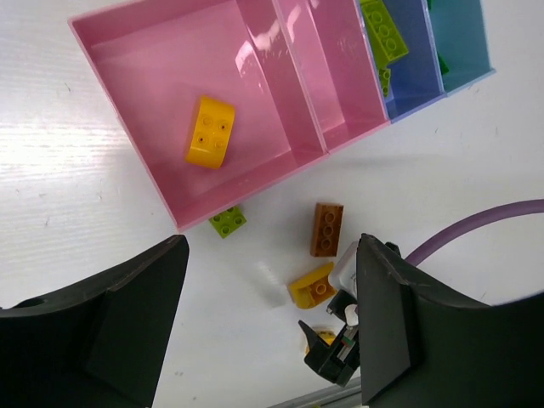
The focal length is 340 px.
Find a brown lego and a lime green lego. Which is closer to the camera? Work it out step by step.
Brown lego: pixel (327, 223), depth ≈ 39.5 cm
Lime green lego: pixel (227, 221), depth ≈ 33.8 cm
Compare the depths: 33.8 < 39.5
Answer: lime green lego
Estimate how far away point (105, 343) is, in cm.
8.6
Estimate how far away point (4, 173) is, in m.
0.278
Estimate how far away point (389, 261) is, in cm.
10.7
